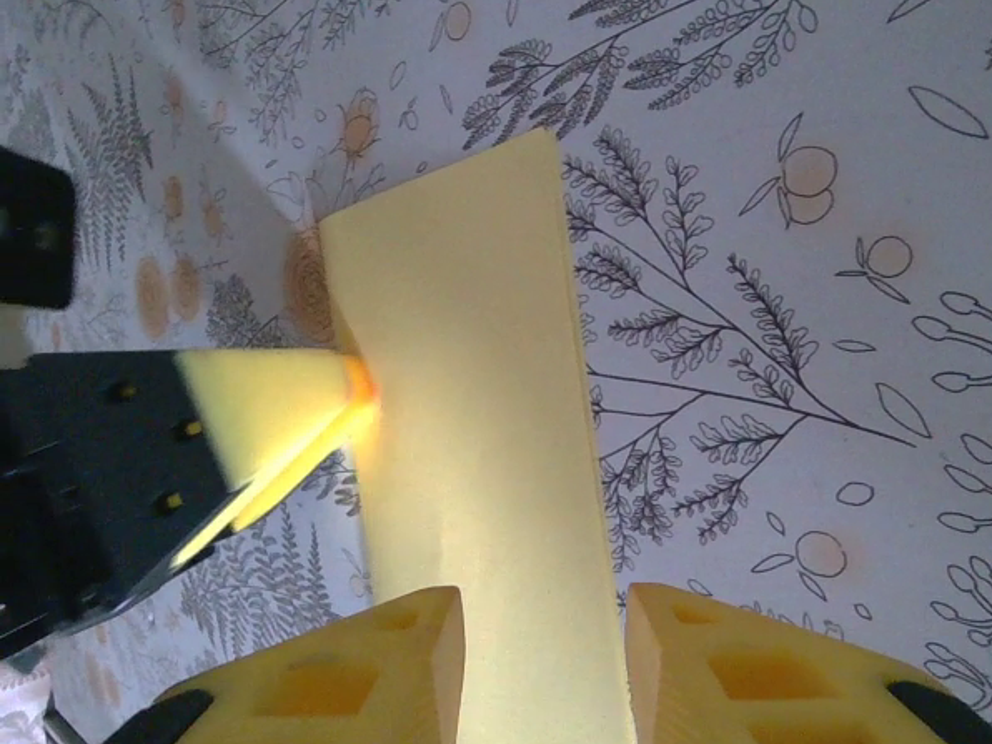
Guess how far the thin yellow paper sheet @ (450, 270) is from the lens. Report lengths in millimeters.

175 mm.

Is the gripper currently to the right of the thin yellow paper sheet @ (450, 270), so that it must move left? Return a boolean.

True

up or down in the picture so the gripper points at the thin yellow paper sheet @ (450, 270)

Up.

